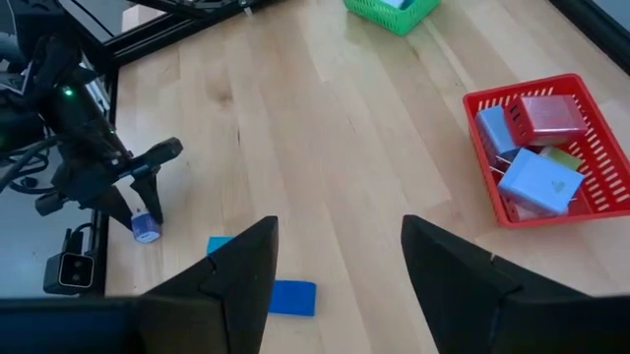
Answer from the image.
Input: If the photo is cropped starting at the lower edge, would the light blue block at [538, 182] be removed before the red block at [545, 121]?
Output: yes
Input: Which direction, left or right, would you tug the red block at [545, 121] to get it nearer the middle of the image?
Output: left
